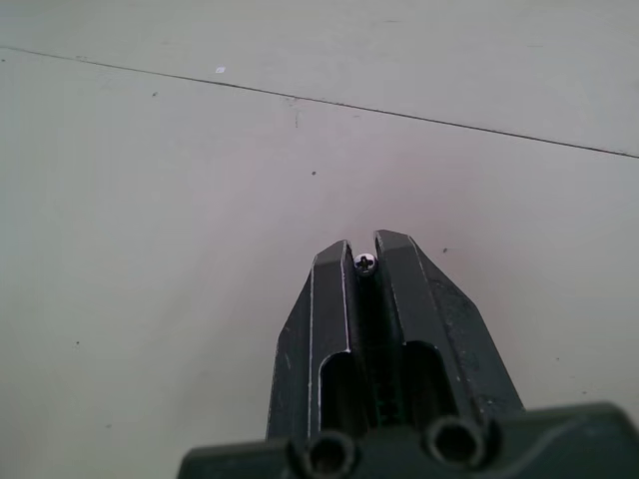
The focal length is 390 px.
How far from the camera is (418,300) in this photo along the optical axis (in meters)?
0.066

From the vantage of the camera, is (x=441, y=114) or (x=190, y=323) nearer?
(x=190, y=323)

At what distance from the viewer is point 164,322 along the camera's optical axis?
108 mm

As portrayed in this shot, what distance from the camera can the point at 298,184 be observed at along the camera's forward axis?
0.447ft

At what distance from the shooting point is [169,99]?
180 millimetres

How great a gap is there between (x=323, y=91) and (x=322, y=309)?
0.121 metres

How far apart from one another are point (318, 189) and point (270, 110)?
2.04 inches

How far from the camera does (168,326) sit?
106 millimetres

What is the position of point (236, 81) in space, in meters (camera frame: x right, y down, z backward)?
(-0.039, -0.070, -0.179)

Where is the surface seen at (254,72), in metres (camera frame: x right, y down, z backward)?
(-0.031, -0.075, -0.180)

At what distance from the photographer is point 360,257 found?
86 millimetres

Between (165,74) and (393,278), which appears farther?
(165,74)

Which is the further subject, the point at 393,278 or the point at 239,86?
the point at 239,86

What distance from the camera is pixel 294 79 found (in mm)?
173

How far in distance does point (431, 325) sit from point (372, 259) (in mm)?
25

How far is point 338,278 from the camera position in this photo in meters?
0.076
